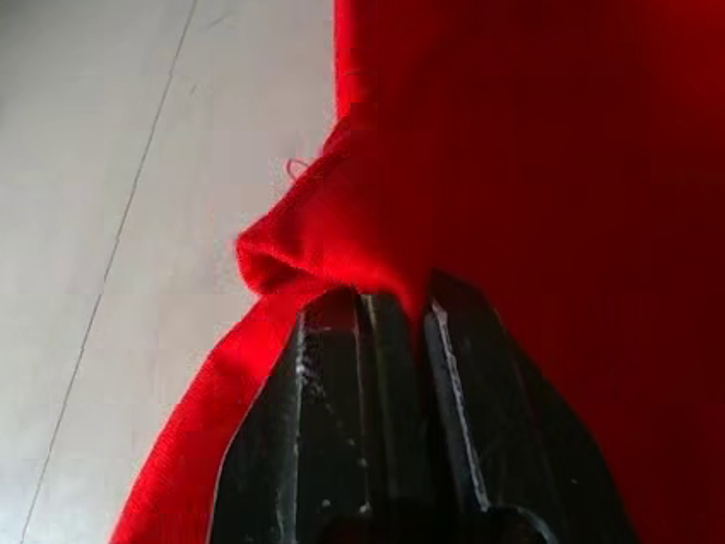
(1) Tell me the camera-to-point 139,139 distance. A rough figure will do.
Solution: Approximately 28 cm
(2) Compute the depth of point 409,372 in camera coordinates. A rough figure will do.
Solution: Approximately 7 cm
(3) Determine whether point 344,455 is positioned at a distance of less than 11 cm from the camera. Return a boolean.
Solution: True
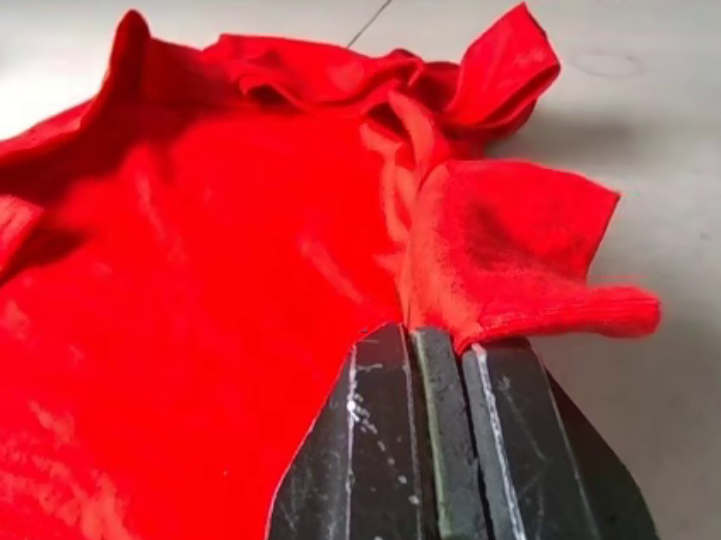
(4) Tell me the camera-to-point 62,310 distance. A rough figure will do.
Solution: Approximately 22 cm
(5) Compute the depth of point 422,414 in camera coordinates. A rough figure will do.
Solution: Approximately 7 cm
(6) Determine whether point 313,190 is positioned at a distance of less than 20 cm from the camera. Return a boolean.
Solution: False
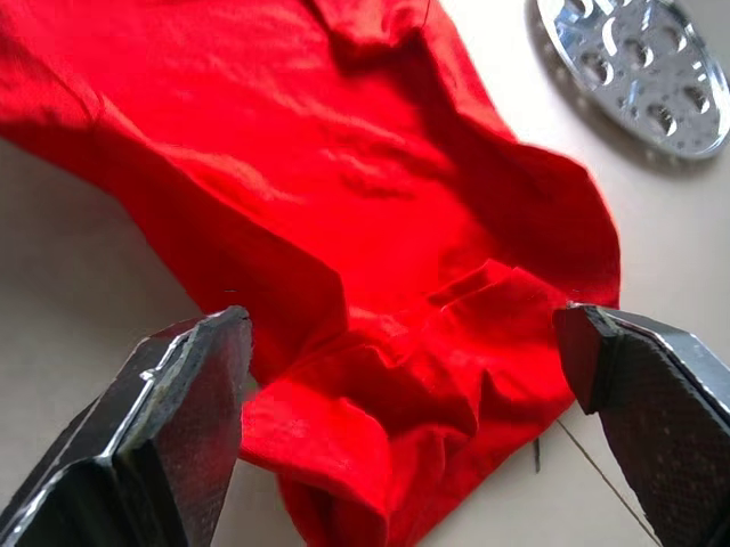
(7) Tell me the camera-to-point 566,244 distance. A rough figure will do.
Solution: Approximately 24 cm
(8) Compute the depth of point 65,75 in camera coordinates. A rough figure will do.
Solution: Approximately 14 cm
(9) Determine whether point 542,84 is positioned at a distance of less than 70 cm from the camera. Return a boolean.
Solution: True
